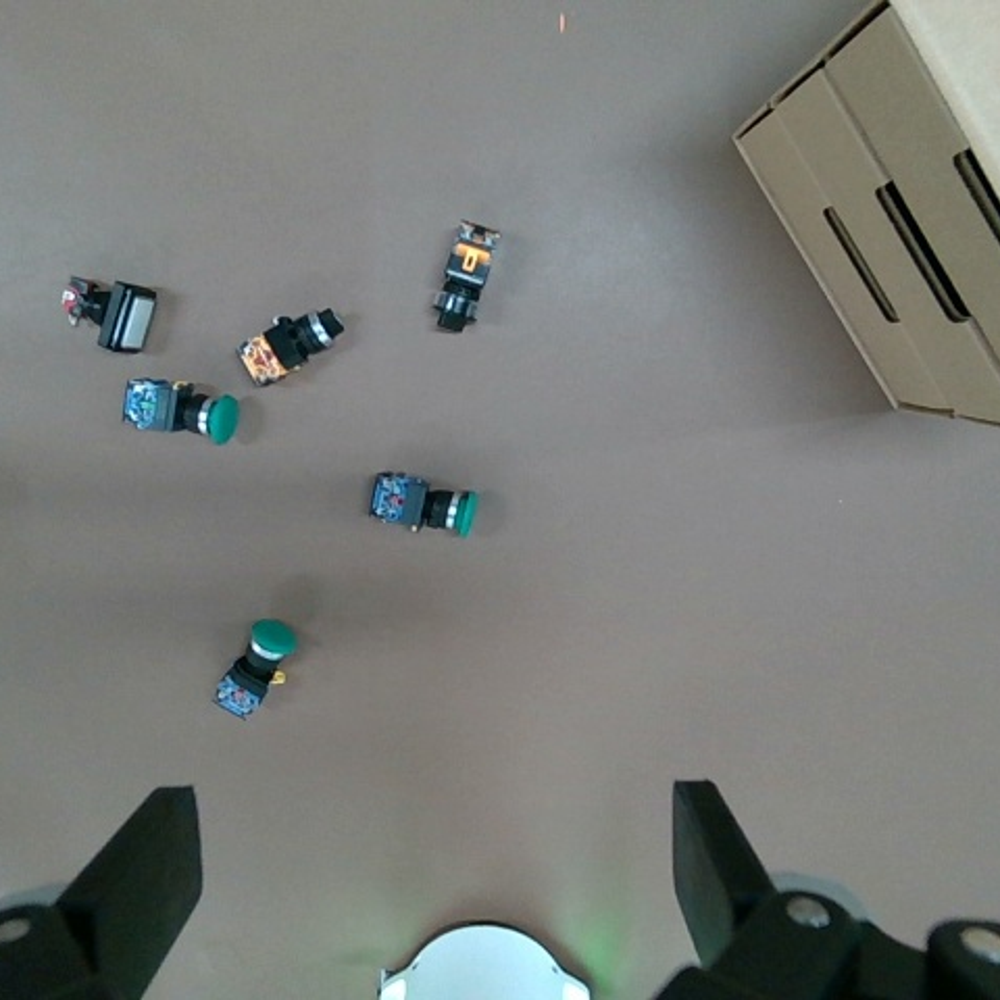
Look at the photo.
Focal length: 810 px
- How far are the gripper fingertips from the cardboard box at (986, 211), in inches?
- Approx. 14.7 inches
